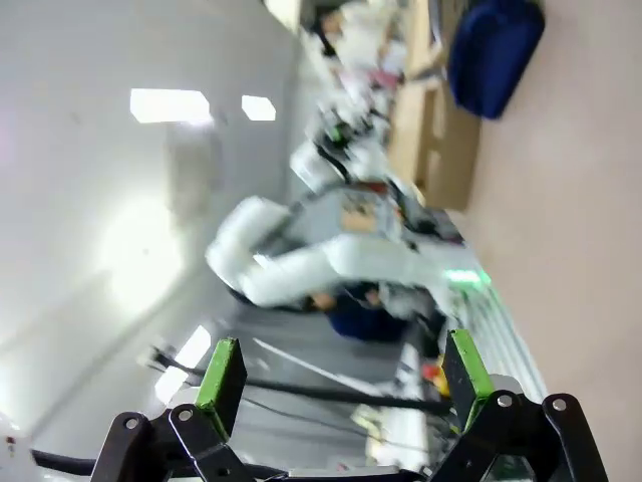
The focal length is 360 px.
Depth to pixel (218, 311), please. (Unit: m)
4.12
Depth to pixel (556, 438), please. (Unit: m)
0.07
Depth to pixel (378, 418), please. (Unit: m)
1.19
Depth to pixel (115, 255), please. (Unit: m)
2.26
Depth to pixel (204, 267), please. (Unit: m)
3.67
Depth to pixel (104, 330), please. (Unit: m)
2.20
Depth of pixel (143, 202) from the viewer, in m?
2.52
